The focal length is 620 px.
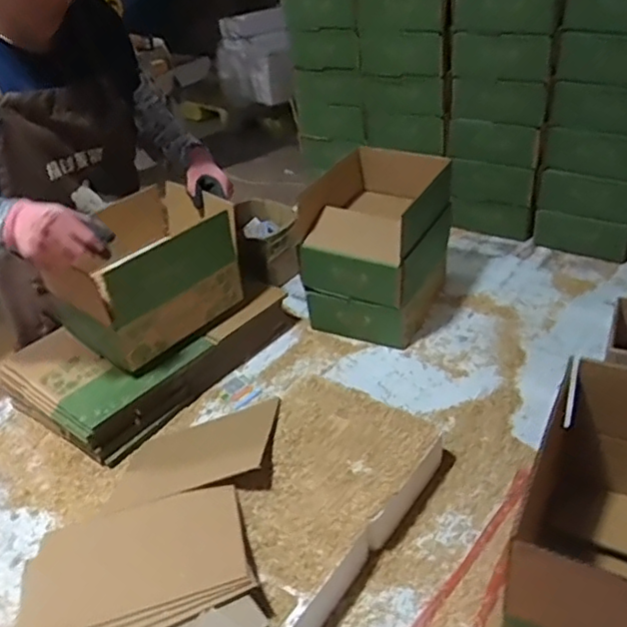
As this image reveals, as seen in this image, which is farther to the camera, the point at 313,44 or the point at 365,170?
the point at 313,44

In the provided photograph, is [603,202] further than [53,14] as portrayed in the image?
Yes

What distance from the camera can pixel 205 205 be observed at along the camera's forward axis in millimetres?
1093

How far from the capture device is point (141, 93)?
3.869 feet

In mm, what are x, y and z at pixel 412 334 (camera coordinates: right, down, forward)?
(181, 39, 1126)

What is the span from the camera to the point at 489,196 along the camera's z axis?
1354 millimetres

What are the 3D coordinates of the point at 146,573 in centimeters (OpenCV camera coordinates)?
(-18.2, 28.2, 67.2)

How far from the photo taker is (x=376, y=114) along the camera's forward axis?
4.720 feet

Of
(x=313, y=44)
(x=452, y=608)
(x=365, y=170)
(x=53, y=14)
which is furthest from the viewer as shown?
(x=313, y=44)

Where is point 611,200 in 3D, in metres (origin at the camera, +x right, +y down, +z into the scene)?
(0.566, -0.215, 1.177)

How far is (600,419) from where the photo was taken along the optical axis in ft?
2.142

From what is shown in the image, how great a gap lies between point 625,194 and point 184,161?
0.823 m

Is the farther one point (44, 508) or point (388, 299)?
point (388, 299)

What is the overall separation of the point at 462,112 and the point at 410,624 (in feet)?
3.244

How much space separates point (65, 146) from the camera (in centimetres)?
103.8

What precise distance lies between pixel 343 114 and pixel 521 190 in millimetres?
473

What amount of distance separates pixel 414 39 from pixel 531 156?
1.101ft

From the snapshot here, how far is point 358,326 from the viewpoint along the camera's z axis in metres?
1.129

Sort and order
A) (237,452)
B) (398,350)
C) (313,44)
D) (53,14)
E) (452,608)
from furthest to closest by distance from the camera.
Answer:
(313,44) > (398,350) > (53,14) > (237,452) > (452,608)

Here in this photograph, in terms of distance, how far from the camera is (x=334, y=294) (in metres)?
1.102

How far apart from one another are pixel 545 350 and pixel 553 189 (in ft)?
1.227

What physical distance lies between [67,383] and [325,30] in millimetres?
959

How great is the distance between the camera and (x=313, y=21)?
1412 mm
